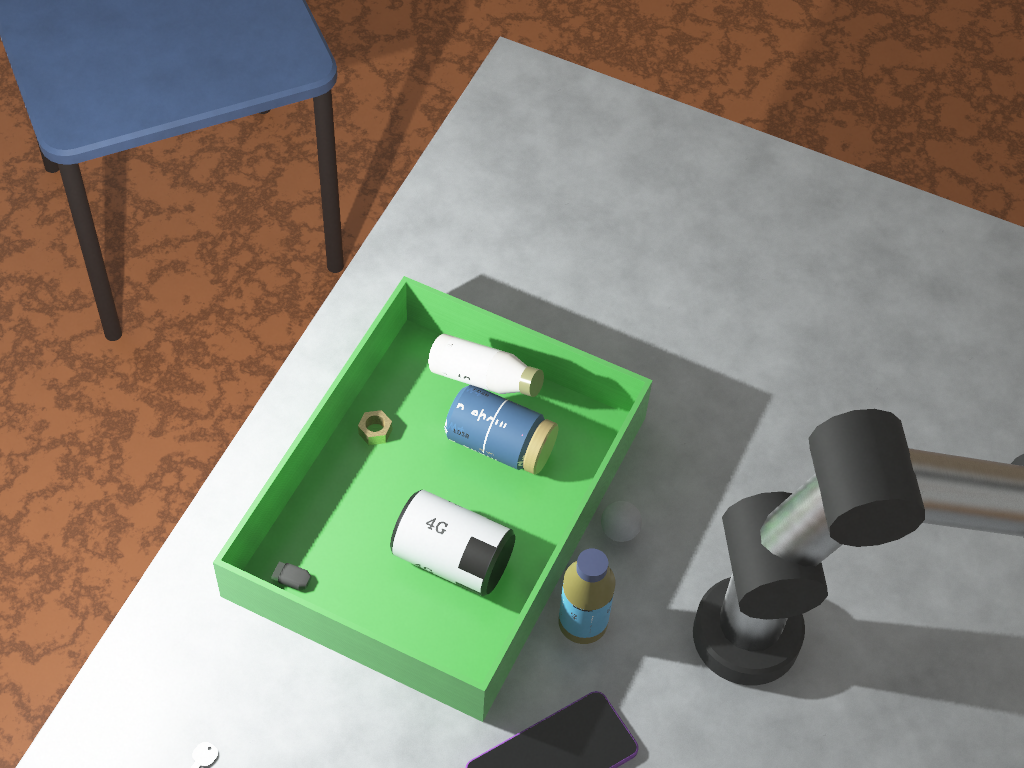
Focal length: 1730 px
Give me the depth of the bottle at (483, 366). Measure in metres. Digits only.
1.82

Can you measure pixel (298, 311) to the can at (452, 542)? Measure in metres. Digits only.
1.18

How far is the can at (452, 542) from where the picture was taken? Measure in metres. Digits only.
1.73

